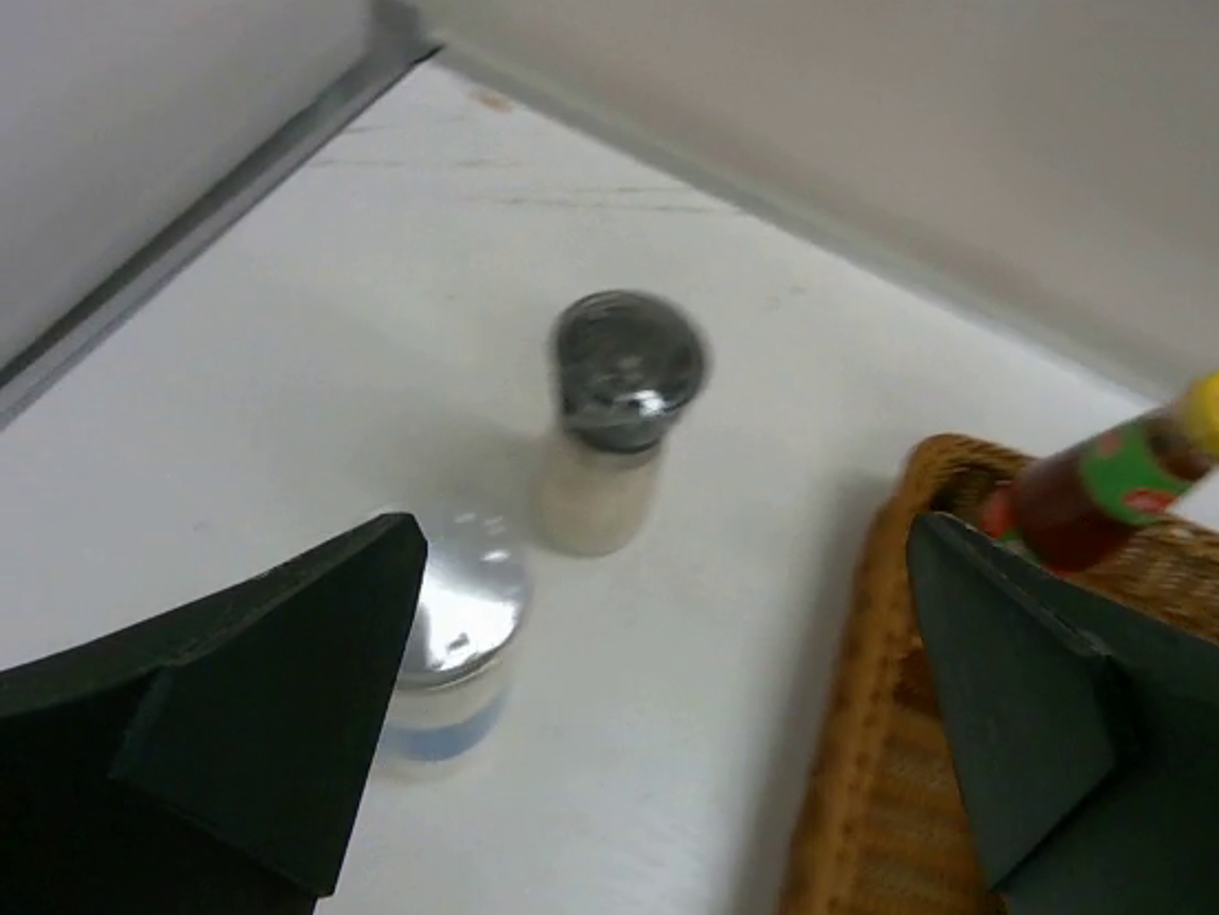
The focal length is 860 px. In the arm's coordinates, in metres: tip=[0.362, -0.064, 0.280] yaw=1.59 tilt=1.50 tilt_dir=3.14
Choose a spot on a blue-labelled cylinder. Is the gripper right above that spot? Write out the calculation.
Blue-labelled cylinder: at (452, 636)
Going straight down, the gripper lands at: (504, 827)
Gap right in the picture ≈ -0.033 m
Gap up in the picture ≈ 0.024 m
Picture right, in the arm's axes = (cos(yaw), sin(yaw)) = (cos(1.59), sin(1.59)) = (-0.019, 1.000)
Picture up, in the arm's axes = (-sin(yaw), cos(yaw)) = (-1.000, -0.019)
Move = gap right · picture right + gap up · picture up = -0.033 · (-0.019, 1.000) + 0.024 · (-1.000, -0.019) = (-0.023, -0.033) m
Target = tip + move = (0.362, -0.064) + (-0.023, -0.033) = (0.339, -0.097) m
Distance to move = √((-0.023)² + (-0.033)²) = 0.040 m
Lined up (within 0.02 m)? 0.040 ≥ 0.02, so no
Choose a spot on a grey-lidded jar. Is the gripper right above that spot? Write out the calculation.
Grey-lidded jar: at (622, 415)
Going straight down, the gripper lands at: (504, 827)
Gap right in the picture ≈ 0.016 m
Gap up in the picture ≈ 0.120 m
Picture right, in the arm's axes = (cos(yaw), sin(yaw)) = (cos(1.59), sin(1.59)) = (-0.019, 1.000)
Picture up, in the arm's axes = (-sin(yaw), cos(yaw)) = (-1.000, -0.019)
Move = gap right · picture right + gap up · picture up = 0.016 · (-0.019, 1.000) + 0.120 · (-1.000, -0.019) = (-0.120, 0.014) m
Target = tip + move = (0.362, -0.064) + (-0.120, 0.014) = (0.242, -0.050) m
Distance to move = √((-0.120)² + 0.014²) = 0.121 m
Lined up (within 0.02 m)? 0.121 ≥ 0.02, so no
